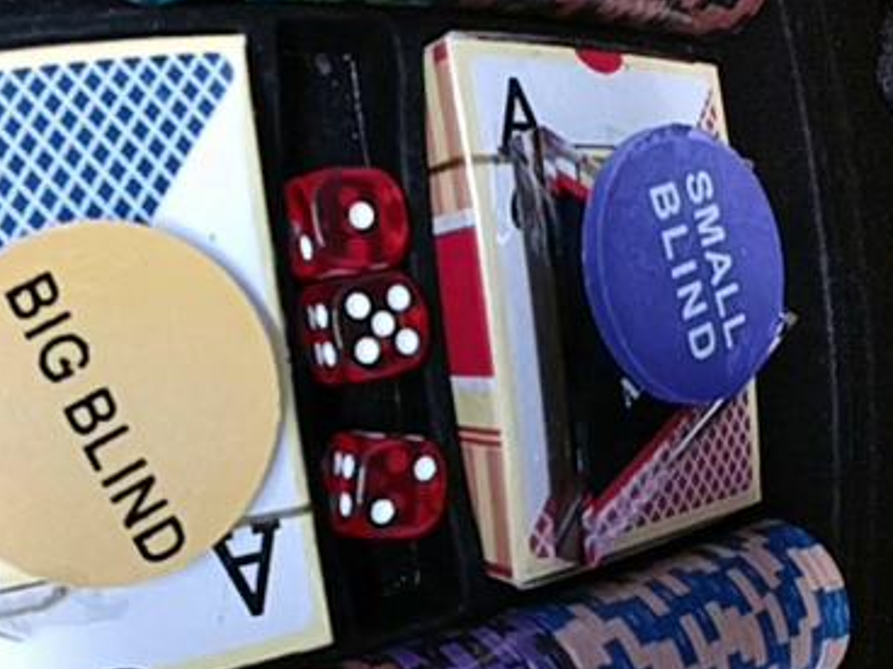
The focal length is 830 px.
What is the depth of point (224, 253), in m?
0.11
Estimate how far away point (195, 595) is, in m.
0.11
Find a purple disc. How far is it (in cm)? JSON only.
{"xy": [685, 255], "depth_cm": 12.2}
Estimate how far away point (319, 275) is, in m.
0.12
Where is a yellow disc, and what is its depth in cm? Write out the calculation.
Pixel: (103, 393)
Edges: (100, 224), (100, 585)
Size in pixels = 585 - 224 = 361 px
True size ≈ 4.6 cm
Depth = focal length · true size / size in pixels = 830 · 4.6 / 361 = 10.6 cm
